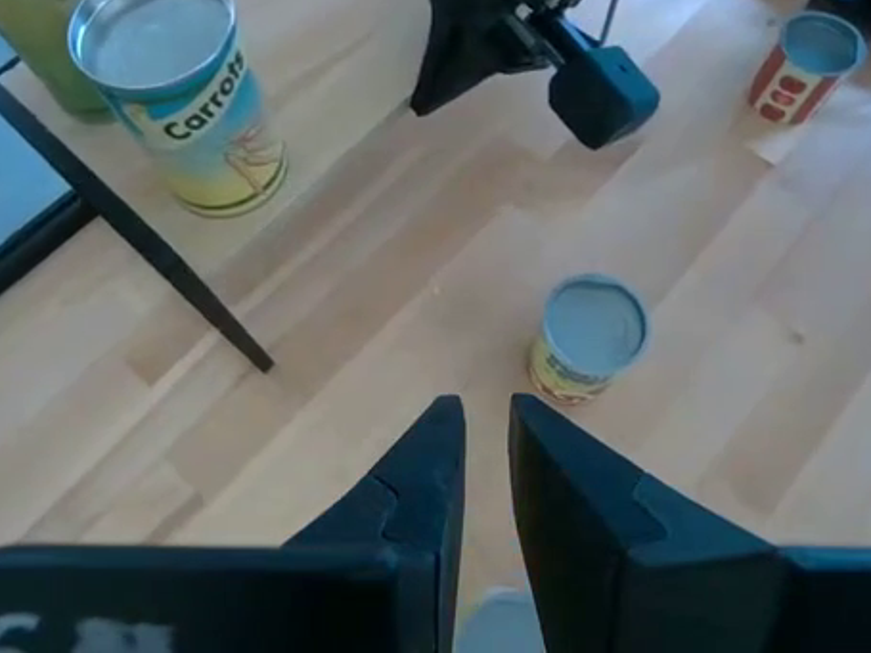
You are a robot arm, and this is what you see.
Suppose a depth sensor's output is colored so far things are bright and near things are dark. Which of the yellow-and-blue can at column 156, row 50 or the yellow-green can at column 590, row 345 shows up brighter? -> The yellow-green can.
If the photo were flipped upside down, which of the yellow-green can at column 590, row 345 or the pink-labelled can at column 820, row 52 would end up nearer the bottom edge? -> The pink-labelled can.
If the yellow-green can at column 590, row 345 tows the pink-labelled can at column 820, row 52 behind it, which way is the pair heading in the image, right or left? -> Left.
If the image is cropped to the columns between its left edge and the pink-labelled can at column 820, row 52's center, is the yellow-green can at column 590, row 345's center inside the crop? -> Yes.
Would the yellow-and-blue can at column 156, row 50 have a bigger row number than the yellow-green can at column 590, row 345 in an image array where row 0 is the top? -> No.
